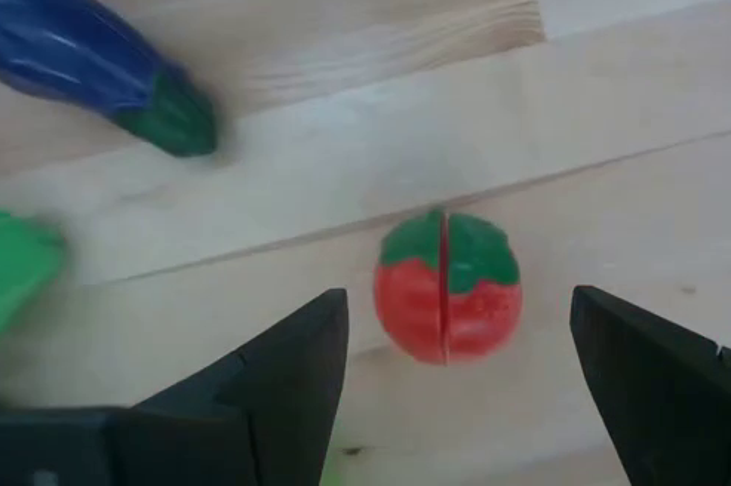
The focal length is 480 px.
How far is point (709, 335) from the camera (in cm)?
16.5
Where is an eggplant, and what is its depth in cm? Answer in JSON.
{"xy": [49, 40], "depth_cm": 13.4}
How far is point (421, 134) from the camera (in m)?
0.163
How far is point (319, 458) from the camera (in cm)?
8.5
